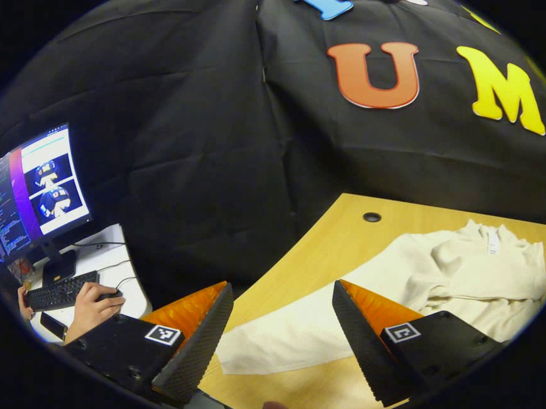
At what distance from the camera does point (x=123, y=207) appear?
24.2 inches
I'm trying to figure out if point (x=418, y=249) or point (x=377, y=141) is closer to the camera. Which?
Point (x=418, y=249)
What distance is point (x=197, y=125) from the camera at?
24.7 inches
